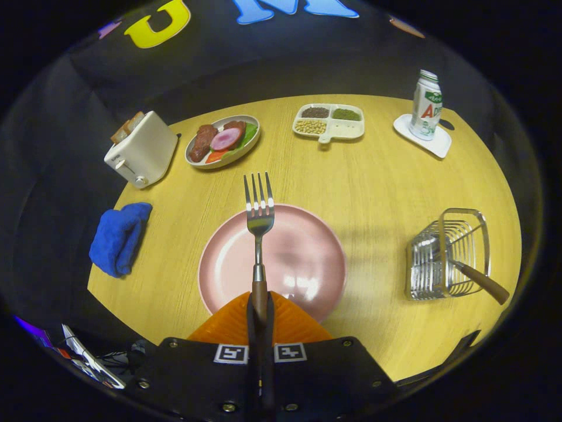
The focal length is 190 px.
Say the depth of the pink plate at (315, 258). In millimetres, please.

Approx. 235 mm.

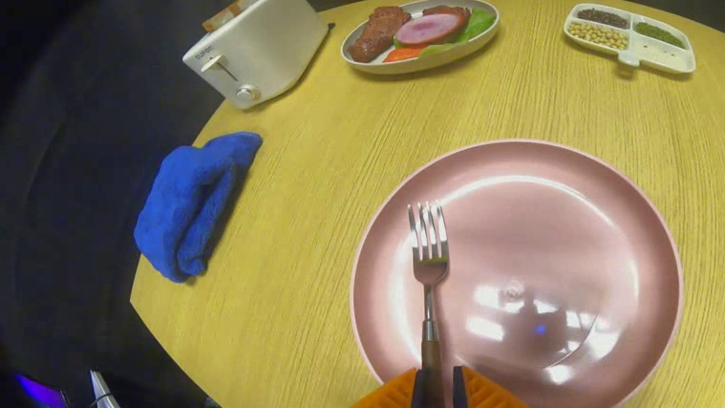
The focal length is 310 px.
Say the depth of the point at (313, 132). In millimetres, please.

Approx. 336 mm.

